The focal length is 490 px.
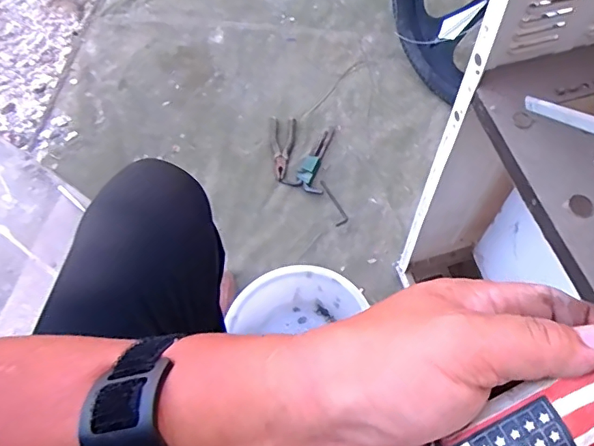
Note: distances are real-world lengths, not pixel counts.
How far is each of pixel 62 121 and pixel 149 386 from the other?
1.195m

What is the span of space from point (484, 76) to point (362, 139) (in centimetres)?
67.2

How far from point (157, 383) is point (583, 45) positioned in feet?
1.640

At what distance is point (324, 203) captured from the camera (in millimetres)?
1043

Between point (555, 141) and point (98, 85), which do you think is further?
point (98, 85)

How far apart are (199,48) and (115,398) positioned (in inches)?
47.47

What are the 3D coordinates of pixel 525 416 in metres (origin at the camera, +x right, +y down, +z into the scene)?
(0.085, 0.071, 0.175)

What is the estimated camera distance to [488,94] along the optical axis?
0.451m

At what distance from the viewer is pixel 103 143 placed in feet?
3.922

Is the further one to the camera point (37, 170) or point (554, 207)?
point (37, 170)

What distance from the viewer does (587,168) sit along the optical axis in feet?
1.315

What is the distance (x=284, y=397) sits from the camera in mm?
196

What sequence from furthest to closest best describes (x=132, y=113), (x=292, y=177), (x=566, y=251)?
(x=132, y=113) → (x=292, y=177) → (x=566, y=251)

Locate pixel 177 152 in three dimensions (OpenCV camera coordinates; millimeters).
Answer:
(-264, -163, 1162)

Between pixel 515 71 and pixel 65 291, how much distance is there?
1.655 feet

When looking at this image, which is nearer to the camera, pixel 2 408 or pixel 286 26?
pixel 2 408

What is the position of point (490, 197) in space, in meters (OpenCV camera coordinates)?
(0.312, -0.041, 0.757)

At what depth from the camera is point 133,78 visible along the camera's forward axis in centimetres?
127.4

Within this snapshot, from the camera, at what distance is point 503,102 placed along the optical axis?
1.465 feet

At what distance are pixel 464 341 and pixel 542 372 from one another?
0.034 meters

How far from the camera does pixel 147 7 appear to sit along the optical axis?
1.398 metres

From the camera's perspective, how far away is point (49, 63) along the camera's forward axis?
1.365 m

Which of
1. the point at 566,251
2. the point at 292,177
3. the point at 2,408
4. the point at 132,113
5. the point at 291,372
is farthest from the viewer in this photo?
the point at 132,113
